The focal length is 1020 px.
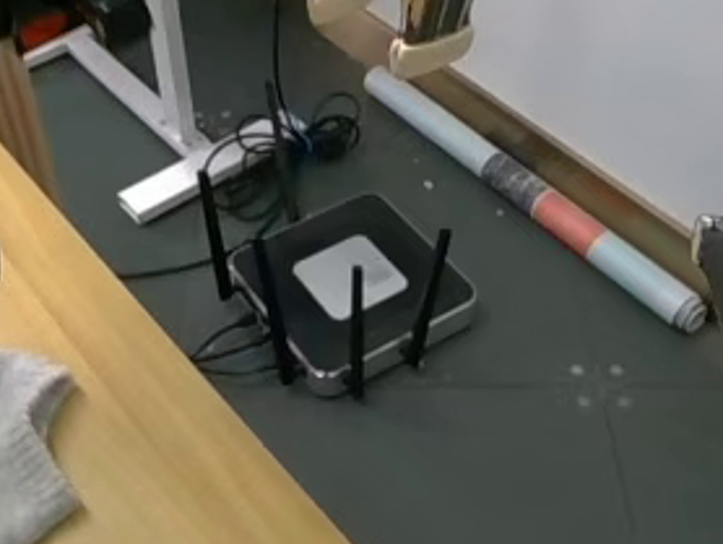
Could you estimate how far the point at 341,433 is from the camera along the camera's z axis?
110.2cm

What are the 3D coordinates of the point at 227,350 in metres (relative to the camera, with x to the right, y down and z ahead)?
(-0.155, 0.086, 1.173)

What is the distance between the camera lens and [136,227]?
1329mm

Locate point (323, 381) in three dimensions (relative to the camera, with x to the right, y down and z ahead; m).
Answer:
(-0.043, 0.114, 1.112)

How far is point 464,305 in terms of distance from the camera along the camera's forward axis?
3.816ft

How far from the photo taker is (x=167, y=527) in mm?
360

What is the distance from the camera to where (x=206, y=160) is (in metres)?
1.398

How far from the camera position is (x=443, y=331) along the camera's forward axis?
1.169 meters

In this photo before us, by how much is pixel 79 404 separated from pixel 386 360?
75.5 cm

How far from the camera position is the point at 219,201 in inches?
53.19

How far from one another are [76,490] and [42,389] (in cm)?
4.2

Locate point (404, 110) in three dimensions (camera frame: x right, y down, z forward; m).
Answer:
(0.060, -0.234, 1.457)

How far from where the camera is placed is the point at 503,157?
52.86 inches

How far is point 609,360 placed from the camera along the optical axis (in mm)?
1167
